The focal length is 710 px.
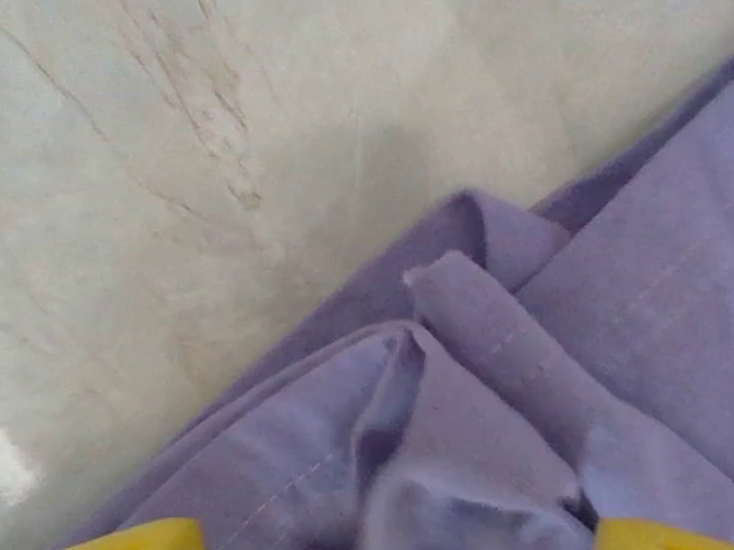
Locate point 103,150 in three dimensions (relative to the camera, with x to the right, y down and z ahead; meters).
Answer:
(-0.044, -0.021, 0.121)

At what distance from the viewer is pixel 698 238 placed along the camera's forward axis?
0.124m

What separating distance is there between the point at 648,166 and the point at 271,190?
66 mm

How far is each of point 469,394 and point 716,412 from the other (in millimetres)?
47

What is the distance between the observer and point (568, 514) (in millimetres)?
113

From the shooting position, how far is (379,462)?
4.71 inches

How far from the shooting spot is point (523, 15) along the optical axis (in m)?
0.120

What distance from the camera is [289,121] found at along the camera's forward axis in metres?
0.121

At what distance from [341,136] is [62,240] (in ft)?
0.167

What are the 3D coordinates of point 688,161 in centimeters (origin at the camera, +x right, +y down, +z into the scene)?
(5.7, -2.0, 12.3)

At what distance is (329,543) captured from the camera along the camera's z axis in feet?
0.404

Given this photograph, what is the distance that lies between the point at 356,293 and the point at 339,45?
4.2 cm

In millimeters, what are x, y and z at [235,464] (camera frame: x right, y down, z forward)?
(-22, 32, 121)

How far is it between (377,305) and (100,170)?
52mm

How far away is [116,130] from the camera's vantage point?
120 millimetres

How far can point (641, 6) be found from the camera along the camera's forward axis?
12.1 centimetres

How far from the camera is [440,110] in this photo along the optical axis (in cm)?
12.2

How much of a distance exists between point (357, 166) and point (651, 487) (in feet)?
0.240
